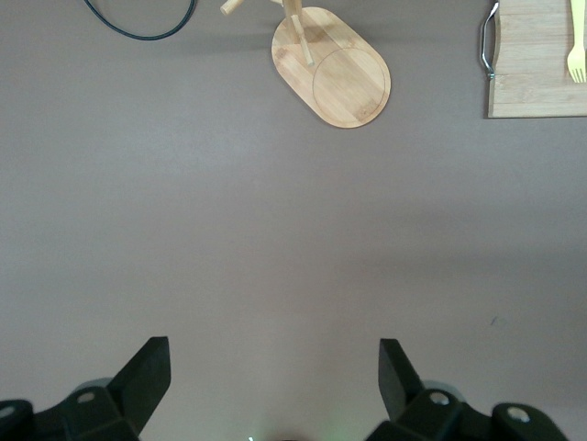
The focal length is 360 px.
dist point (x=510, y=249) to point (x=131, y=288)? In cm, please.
That's roughly 69.9cm.
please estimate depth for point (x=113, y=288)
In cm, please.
I'd say 67.7cm.
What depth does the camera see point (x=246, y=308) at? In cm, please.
It's roughly 66.9cm from the lens.
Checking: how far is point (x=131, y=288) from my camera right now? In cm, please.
The depth is 67.5cm.
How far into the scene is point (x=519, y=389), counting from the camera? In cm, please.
Roughly 66.4cm.
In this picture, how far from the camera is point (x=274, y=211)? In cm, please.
About 63.8cm from the camera.
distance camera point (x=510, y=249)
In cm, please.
Close to 62.6cm.
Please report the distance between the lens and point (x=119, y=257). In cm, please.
It's roughly 66.6cm from the lens.
